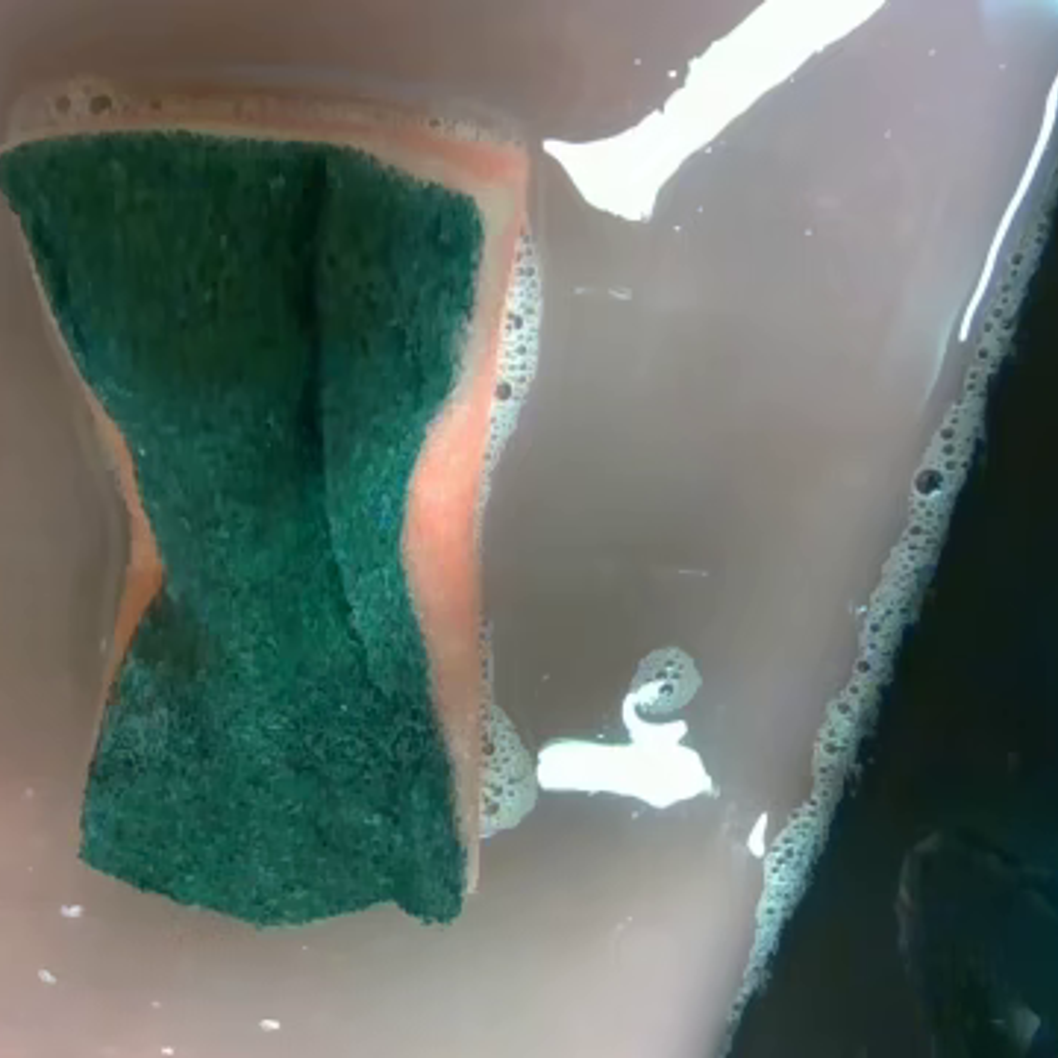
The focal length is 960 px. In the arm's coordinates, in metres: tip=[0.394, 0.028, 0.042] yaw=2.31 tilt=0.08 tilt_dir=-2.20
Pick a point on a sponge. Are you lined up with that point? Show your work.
Sponge: pixel (271, 233)
Spot straight below the gripper: (440, 774)
Offset right in the picture ≈ -0.016 m
Offset up in the picture ≈ 0.059 m
Picture right, in the arm's axes = (cos(yaw), sin(yaw)) = (cos(2.31), sin(2.31)) = (-0.674, 0.739)
Picture up, in the arm's axes = (-sin(yaw), cos(yaw)) = (-0.739, -0.674)
Move = offset right × picture right + offset up × picture up = -0.016 × (-0.674, 0.739) + 0.059 × (-0.739, -0.674) = (-0.033, -0.052) m
Target = tip + move = (0.394, 0.028) + (-0.033, -0.052) = (0.361, -0.024) m
Distance to move = √((-0.033)² + (-0.052)²) = 0.062 m
Lined up (within 0.02 m)? 0.062 ≥ 0.02, so no
